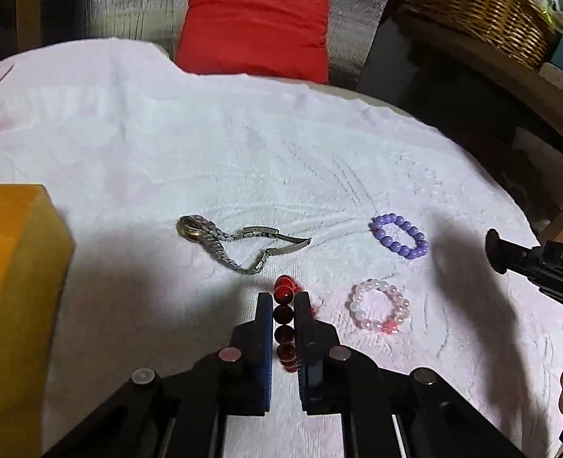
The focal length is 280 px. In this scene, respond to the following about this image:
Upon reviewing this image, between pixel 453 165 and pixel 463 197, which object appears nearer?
pixel 463 197

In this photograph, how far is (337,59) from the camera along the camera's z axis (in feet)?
2.680

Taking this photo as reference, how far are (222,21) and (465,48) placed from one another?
603 mm

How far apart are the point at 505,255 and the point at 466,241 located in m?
0.091

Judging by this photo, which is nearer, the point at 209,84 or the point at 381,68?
the point at 209,84

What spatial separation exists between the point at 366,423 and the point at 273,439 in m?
0.111

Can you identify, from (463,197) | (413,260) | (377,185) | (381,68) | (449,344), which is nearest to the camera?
(449,344)

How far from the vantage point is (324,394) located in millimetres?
64

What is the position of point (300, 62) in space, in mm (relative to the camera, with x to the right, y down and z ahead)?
(48, -425, 619)

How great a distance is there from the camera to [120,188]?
0.734ft

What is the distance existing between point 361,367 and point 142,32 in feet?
3.324

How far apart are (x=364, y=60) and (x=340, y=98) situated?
1.623 feet

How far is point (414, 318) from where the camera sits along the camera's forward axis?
19.6 centimetres

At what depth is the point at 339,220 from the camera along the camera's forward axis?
0.814 ft

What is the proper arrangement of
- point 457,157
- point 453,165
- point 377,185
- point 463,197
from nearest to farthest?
1. point 377,185
2. point 463,197
3. point 453,165
4. point 457,157

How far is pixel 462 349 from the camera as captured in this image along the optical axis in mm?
184

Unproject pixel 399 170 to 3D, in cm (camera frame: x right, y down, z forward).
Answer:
(15.9, -7.8, 34.3)

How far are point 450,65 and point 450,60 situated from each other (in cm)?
2.2

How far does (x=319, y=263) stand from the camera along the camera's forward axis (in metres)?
0.210

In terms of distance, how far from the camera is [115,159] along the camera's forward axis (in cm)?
24.9

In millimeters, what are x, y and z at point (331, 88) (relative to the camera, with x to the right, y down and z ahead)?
(125, -346, 618)

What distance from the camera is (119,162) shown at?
0.812 feet

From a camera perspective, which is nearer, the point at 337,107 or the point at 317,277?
the point at 317,277
